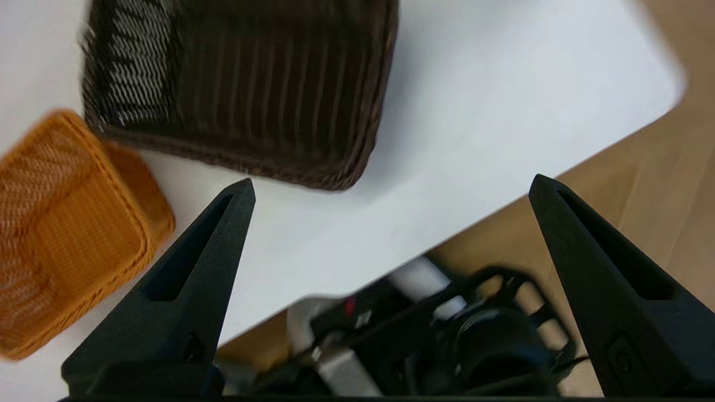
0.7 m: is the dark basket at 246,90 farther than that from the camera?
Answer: no
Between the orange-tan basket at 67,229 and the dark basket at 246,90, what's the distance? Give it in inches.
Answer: ~12.7 in
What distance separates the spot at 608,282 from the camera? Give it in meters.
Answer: Its depth is about 0.085 m.
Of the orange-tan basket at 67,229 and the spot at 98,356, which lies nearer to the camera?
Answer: The spot at 98,356 is in front.
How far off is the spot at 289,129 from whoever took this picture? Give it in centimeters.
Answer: Around 42.7 cm.
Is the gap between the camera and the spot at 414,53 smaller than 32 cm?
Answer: no
